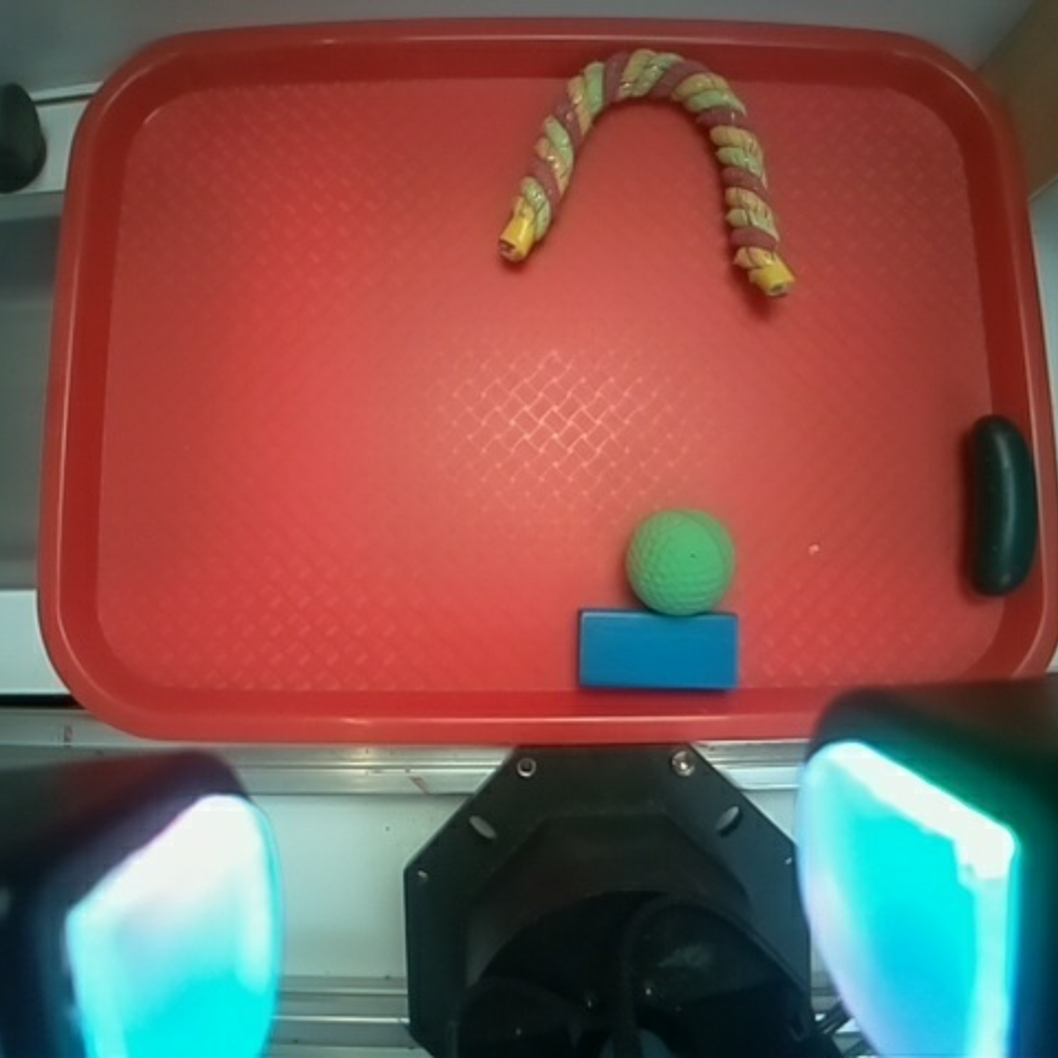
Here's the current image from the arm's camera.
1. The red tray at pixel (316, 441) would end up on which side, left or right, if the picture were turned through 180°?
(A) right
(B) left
(A) right
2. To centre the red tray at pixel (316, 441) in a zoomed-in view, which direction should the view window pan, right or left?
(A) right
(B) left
(B) left
